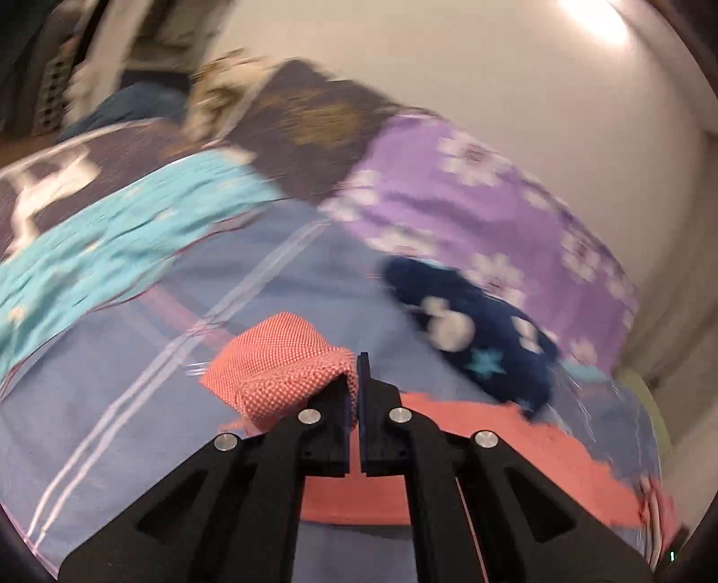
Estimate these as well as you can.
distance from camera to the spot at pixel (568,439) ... 331mm
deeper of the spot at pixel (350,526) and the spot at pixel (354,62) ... the spot at pixel (354,62)
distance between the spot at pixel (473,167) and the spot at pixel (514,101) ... 398mm
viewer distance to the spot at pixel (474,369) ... 399mm
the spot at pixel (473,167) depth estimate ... 851mm
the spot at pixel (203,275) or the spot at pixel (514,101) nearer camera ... the spot at pixel (203,275)
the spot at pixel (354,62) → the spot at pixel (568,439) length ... 1354mm
